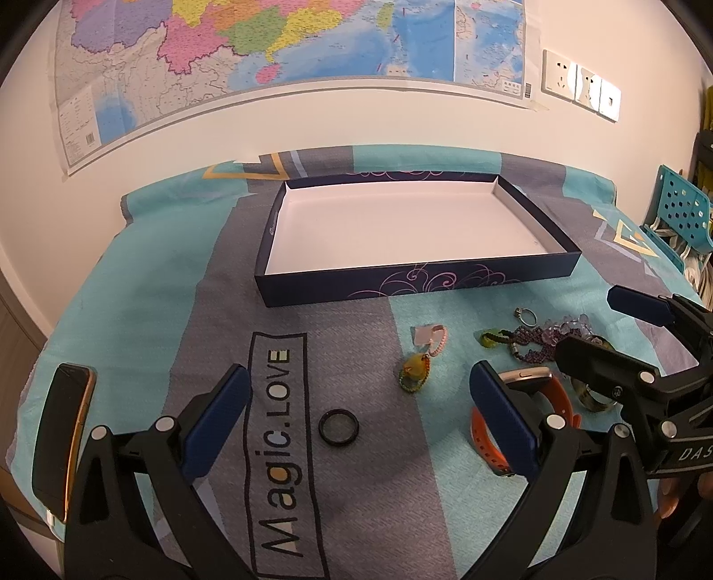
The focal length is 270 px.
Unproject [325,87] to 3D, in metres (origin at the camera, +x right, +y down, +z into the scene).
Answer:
(-0.049, -0.290, 0.317)

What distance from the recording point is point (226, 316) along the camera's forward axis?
0.199m

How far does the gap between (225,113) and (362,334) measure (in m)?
0.386

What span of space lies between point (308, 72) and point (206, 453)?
0.429 meters

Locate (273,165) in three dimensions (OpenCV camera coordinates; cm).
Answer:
(-13.0, -18.6, 37.3)

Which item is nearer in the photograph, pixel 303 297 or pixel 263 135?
pixel 303 297

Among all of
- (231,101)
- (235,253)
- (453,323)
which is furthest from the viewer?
(231,101)

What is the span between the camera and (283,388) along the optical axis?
0.157 metres

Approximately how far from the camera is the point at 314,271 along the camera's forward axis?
18.7 cm

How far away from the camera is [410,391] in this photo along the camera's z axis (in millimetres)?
154

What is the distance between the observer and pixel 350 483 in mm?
115

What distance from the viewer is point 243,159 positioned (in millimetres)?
369

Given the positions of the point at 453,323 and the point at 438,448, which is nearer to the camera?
the point at 438,448

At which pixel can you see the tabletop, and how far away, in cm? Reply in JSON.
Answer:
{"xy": [133, 313], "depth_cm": 19.9}

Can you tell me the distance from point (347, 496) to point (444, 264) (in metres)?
0.164

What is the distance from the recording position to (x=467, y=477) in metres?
0.113

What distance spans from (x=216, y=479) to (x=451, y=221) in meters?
0.313

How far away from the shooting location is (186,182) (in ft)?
1.189
